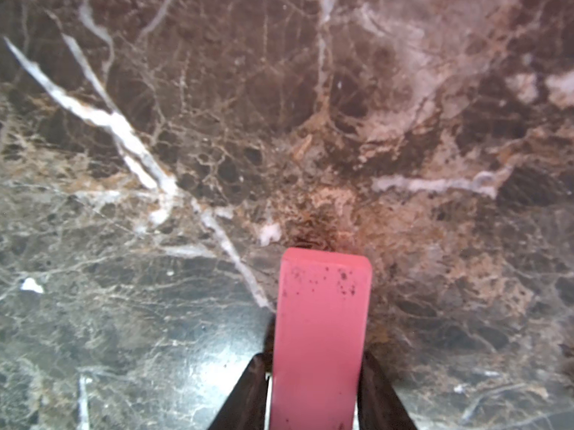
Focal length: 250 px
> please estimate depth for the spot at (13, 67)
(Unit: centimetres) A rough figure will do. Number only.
10
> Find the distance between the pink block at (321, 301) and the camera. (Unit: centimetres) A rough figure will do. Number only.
8
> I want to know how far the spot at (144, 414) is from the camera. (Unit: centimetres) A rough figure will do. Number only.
11
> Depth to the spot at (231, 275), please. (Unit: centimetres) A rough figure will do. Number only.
10
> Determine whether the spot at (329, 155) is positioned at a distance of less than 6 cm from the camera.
no
